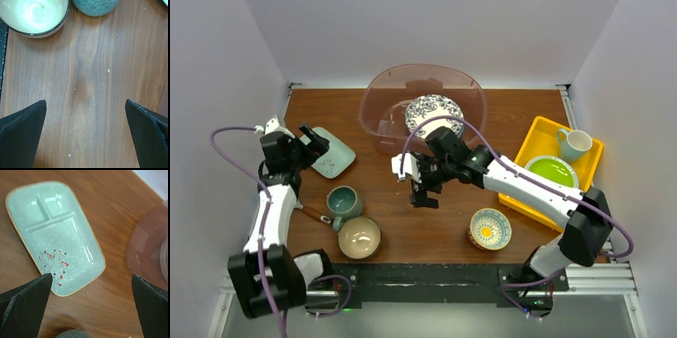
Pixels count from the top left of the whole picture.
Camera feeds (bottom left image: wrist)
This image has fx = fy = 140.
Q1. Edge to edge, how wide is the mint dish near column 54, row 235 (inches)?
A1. 5.3 in

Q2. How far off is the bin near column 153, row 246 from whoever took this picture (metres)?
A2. 0.439 m

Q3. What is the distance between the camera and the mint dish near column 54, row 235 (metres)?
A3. 0.281 m

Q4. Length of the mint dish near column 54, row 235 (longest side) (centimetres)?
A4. 22.2 cm

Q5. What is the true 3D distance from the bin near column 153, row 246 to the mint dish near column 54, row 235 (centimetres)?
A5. 30.9 cm

